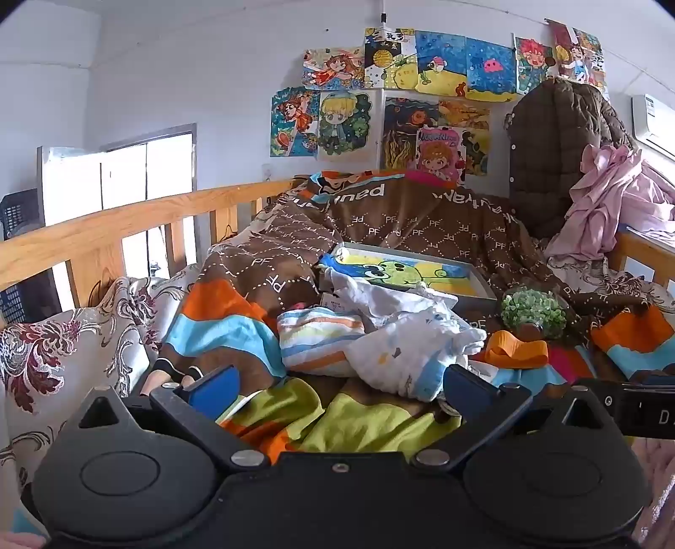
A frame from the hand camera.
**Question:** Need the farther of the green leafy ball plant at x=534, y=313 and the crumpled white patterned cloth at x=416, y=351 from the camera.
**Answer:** green leafy ball plant

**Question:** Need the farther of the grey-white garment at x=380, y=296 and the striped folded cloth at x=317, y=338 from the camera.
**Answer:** grey-white garment

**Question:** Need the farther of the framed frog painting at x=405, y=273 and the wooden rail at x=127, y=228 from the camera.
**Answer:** framed frog painting

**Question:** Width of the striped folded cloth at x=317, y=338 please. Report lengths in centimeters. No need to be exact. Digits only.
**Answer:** 9

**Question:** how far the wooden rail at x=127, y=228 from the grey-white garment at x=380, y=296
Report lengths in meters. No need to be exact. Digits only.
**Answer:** 0.44

